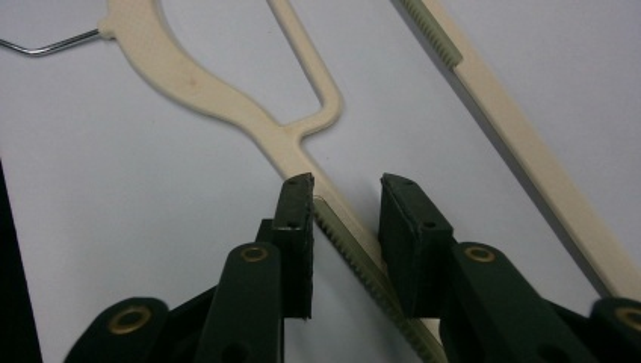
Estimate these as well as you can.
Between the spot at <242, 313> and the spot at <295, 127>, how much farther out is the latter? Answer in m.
0.060
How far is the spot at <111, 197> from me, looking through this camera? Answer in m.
0.102
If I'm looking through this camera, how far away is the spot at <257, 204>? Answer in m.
0.103
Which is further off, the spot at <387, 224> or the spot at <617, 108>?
spot at <617, 108>
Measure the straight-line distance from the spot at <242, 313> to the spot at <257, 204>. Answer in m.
0.053
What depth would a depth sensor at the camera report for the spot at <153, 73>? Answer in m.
0.119
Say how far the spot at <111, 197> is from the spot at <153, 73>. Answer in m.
0.047
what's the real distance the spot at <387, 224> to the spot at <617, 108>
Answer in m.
0.117
